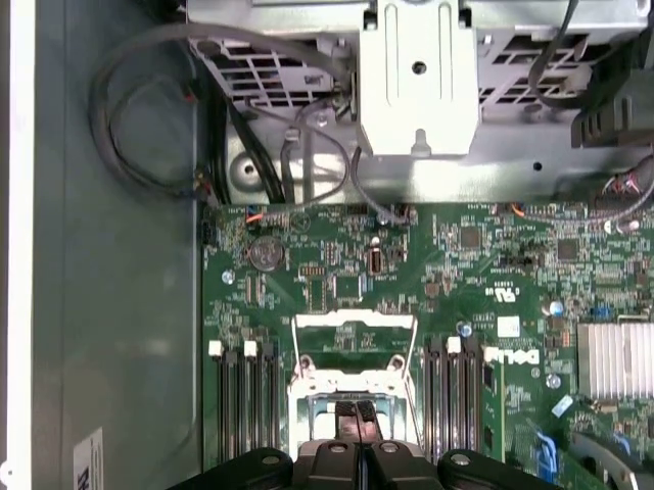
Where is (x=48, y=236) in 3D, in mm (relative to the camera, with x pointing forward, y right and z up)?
(120, -83, 4)

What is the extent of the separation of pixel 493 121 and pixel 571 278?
0.11 metres

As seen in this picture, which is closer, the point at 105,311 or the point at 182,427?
the point at 105,311

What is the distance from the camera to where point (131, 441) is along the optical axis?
0.17 metres

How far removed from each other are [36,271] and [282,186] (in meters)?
0.17

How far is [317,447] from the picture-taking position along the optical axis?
0.11m

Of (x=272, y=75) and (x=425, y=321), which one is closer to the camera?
(x=272, y=75)

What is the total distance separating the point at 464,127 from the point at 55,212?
150 millimetres

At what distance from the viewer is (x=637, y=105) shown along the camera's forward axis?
16.7cm

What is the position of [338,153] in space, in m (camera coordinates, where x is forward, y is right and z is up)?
(0.261, 0.008, 0.063)

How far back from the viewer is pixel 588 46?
18.1cm

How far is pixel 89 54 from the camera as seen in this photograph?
0.462 feet

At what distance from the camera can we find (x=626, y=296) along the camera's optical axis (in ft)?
0.79

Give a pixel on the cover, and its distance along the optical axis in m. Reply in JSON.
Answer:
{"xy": [353, 314], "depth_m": 0.245}

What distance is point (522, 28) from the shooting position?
166 millimetres

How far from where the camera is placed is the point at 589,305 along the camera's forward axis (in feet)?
0.79

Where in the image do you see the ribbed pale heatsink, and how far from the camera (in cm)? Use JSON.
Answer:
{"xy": [616, 358], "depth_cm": 22.9}

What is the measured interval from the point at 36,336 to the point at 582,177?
0.962 ft

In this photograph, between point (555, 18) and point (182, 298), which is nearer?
point (555, 18)
